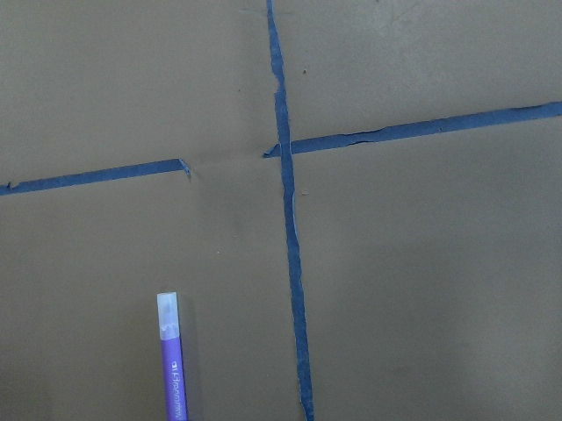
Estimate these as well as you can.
| the point at (x=422, y=141) depth (inches) | 11.5 |
| farther one between the point at (x=431, y=325) and the point at (x=35, y=333) | point at (x=35, y=333) |
| viewer distance to the point at (x=463, y=68) (inches) | 11.3 |
| depth of the point at (x=61, y=404) (inches) | 14.1 |
| camera proximity the point at (x=223, y=200) vs the point at (x=485, y=193) | point at (x=485, y=193) |
